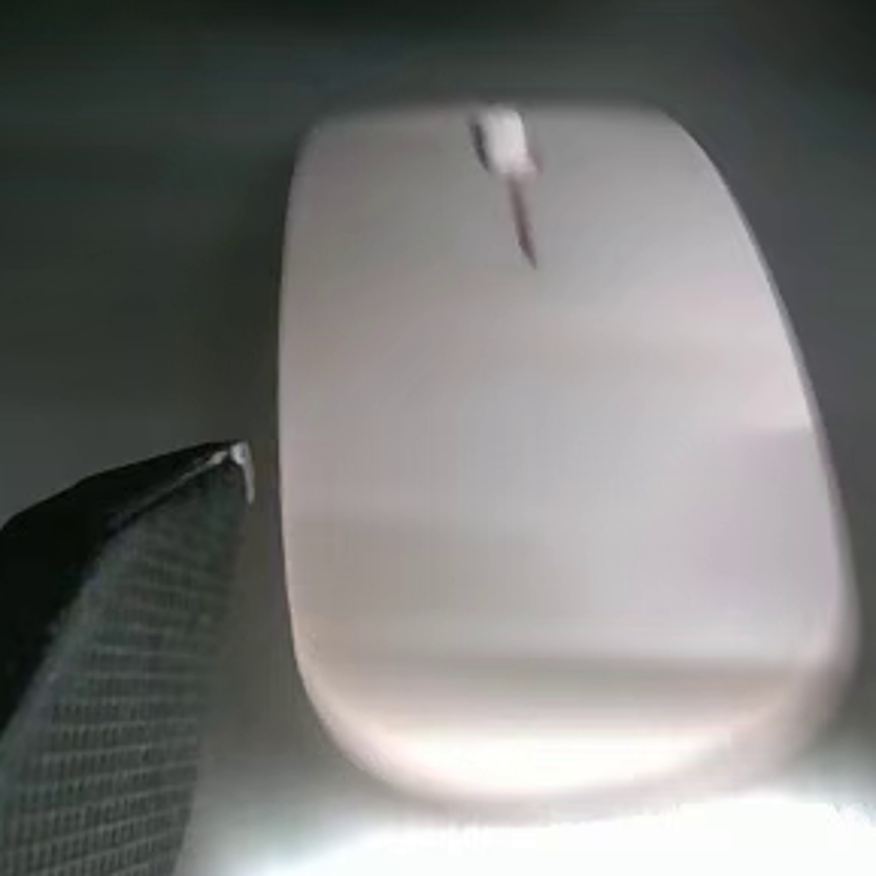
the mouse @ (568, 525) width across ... 5.4 cm
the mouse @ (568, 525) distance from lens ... 10.9 cm
